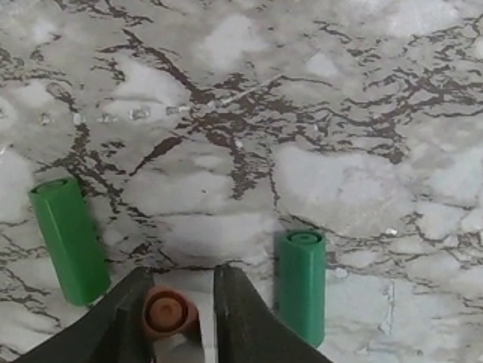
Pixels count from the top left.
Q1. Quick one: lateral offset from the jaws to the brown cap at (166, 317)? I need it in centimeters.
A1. Left by 0.3 cm

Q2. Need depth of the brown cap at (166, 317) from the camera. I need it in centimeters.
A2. 13.0 cm

